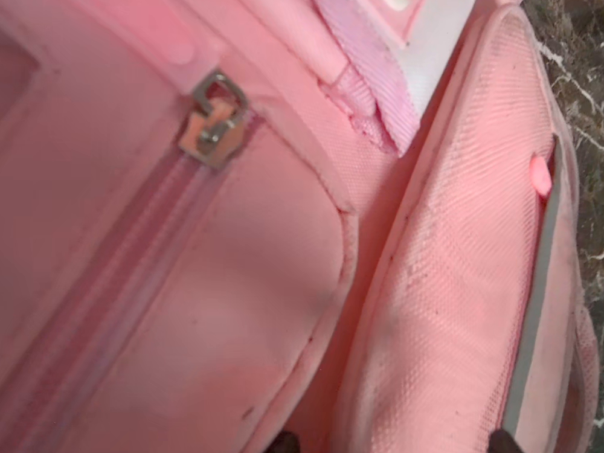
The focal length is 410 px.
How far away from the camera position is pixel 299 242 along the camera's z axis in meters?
0.089

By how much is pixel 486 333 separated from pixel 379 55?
9.1 cm

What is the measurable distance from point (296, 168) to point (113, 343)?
0.145ft

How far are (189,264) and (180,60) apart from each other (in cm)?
3.6

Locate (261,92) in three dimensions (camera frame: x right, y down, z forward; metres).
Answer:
(-0.007, -0.027, 0.090)

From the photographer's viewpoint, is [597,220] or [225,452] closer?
[225,452]

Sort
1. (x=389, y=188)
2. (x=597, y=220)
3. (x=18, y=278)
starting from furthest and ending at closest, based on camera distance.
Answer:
(x=597, y=220) > (x=389, y=188) > (x=18, y=278)

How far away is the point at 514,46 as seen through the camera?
14.9cm

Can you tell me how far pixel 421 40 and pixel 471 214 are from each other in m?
0.053

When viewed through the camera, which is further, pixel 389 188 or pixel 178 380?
pixel 389 188

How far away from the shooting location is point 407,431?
9.7 centimetres

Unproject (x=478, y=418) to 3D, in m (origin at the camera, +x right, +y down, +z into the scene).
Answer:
(0.057, 0.058, 0.122)

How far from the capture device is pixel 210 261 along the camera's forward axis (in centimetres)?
8.1

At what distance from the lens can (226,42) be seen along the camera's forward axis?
0.089 metres

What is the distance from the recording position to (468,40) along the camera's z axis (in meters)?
0.138

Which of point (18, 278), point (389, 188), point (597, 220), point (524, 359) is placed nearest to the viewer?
point (18, 278)

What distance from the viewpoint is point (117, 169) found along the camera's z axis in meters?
0.077

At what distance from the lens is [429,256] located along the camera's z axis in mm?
110

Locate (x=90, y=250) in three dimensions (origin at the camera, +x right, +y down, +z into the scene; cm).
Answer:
(-3.3, 0.4, 7.5)

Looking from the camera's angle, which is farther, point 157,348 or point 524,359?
point 524,359

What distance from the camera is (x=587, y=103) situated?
0.382 meters

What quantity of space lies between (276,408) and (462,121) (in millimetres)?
95
